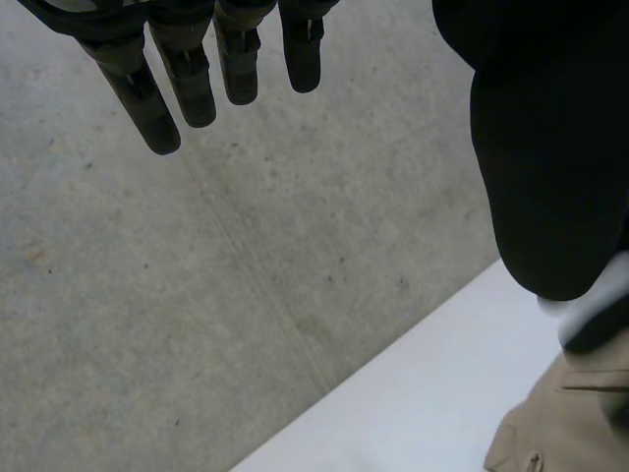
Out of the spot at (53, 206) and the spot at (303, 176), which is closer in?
the spot at (53, 206)
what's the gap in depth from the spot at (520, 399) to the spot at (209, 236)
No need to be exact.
about 10 inches
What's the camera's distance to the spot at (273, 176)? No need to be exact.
about 26 inches
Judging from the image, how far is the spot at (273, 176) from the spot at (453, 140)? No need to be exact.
about 15 inches
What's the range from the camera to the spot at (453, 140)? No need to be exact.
about 31 inches
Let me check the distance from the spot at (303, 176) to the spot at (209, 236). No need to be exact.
about 7 inches
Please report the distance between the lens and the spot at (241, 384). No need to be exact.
about 23 inches
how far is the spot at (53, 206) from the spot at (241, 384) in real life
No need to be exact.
about 15 inches
